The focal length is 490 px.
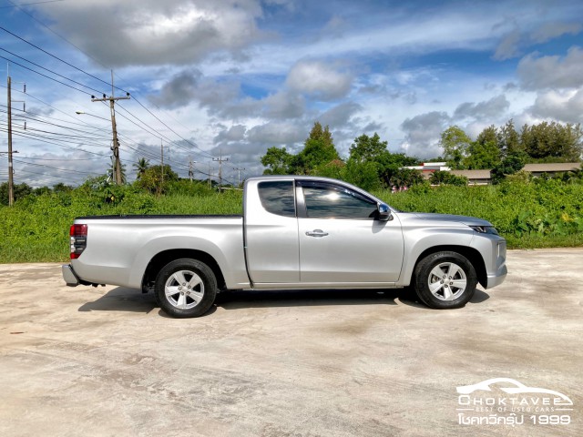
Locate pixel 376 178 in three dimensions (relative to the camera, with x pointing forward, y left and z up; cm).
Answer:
(5588, -966, 449)

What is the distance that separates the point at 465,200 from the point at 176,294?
1247 cm

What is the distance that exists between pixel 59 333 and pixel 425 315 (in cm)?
437

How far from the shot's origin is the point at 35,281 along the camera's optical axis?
916 cm

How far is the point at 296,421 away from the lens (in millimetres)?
3404

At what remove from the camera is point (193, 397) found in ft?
12.5

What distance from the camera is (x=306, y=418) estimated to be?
3.44 m

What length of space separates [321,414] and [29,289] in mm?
6830

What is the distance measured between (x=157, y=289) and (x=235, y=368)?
6.96ft

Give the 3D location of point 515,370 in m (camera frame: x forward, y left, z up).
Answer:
(4.20, -1.91, -1.30)

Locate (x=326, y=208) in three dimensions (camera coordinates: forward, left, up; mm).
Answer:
(6367, -453, 135)

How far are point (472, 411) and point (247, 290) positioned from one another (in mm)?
4949

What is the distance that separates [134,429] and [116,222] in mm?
3399

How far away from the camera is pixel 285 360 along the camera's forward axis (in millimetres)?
4598

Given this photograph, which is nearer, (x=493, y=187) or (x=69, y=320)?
(x=69, y=320)

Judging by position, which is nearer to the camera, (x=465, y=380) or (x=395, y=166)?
(x=465, y=380)

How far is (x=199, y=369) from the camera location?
4426 mm

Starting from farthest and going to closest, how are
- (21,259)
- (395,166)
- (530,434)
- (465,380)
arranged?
(395,166) > (21,259) > (465,380) > (530,434)

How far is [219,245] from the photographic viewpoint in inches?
242

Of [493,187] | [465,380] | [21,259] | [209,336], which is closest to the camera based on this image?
[465,380]

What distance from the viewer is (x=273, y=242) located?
6176mm

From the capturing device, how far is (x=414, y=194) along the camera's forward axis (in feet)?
61.0

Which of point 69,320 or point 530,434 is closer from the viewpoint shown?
point 530,434
